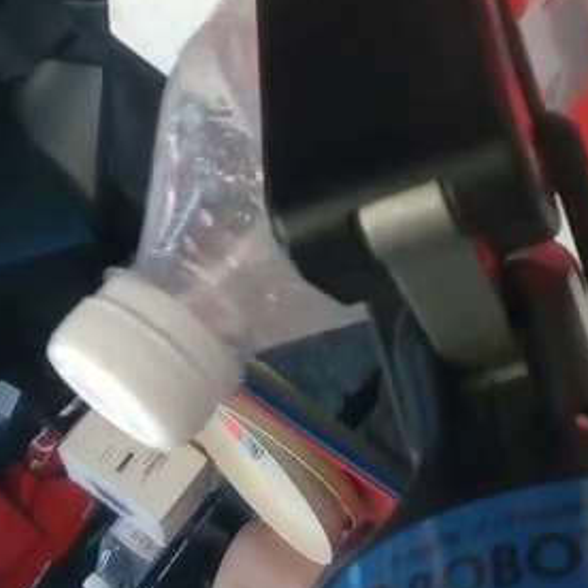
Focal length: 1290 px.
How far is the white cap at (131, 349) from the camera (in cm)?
22.6
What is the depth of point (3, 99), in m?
2.144
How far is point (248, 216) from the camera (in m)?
0.200
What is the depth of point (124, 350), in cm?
21.5
